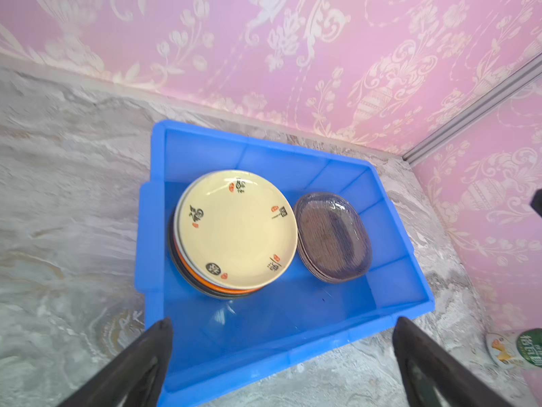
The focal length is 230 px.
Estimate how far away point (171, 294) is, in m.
0.256
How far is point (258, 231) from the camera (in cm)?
31.8
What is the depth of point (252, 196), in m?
0.335
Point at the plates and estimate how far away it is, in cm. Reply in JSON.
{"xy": [234, 229], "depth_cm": 30.4}
